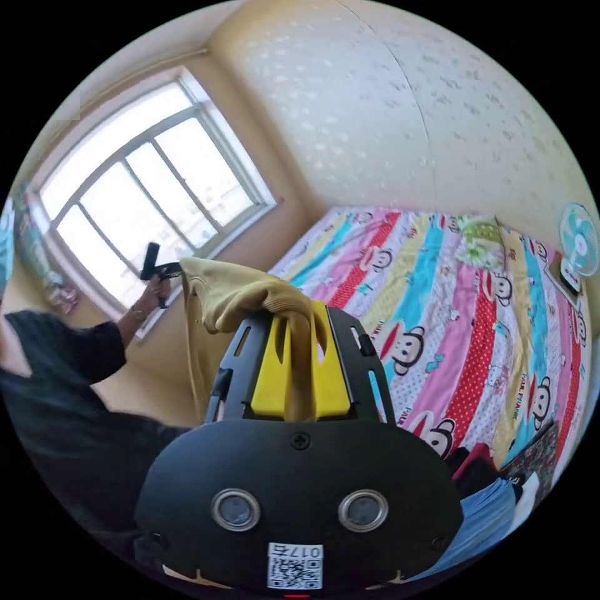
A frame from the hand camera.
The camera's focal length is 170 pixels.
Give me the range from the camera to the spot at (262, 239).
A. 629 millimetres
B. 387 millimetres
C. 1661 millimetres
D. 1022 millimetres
C
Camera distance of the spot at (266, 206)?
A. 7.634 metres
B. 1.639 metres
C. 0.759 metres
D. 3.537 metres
B
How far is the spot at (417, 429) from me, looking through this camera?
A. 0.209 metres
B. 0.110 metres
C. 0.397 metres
C
